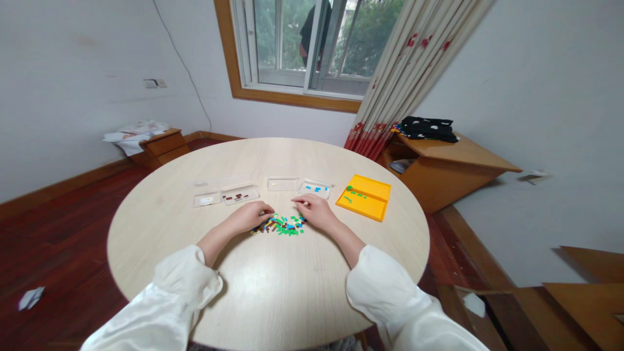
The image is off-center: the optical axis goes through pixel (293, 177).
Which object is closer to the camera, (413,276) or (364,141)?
(413,276)

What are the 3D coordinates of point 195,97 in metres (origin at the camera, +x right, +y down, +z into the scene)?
(-1.158, -1.250, 1.842)

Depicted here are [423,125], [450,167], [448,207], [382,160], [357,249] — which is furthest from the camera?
[382,160]

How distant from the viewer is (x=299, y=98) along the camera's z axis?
1591 mm

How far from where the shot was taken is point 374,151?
1.75 meters

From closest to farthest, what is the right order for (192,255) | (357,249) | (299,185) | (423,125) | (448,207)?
(192,255) → (357,249) → (299,185) → (423,125) → (448,207)

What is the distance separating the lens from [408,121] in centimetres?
124.7

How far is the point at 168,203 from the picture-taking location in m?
0.40

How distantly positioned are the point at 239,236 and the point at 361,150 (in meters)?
1.75

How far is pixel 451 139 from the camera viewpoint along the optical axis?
47.43 inches

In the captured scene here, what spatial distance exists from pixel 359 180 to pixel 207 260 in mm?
490

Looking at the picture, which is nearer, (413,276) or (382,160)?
(413,276)

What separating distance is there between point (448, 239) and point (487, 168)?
2.429 ft

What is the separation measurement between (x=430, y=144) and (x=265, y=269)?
57.92 inches

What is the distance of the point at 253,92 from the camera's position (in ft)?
5.30

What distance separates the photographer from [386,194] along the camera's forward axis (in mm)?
483

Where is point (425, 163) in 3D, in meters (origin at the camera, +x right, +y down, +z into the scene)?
(0.854, -0.117, 1.007)

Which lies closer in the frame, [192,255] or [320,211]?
[192,255]

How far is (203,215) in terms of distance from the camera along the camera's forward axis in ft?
1.27

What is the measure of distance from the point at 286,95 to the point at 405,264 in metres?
1.85

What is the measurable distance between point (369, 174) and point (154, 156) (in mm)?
1723

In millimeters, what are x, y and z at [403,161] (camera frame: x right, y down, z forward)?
(1011, -190, 1431)

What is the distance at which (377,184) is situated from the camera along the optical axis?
20.73 inches
